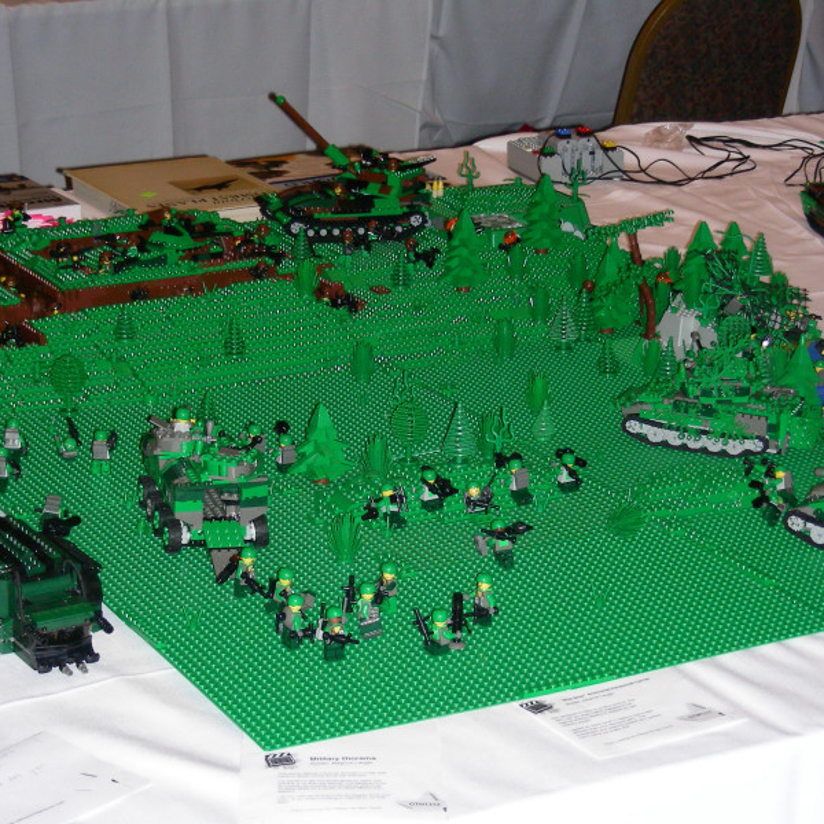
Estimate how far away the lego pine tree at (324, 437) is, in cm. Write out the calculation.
Edge pixels: (321, 403), (321, 482)
Actual size ≈ 7.3 cm
Size in the image = 482 - 403 = 79 px
Focal length ≈ 2500 px
Distance = focal length * actual size / size in the image = 2500 * 7.3 / 79 = 231.0 cm
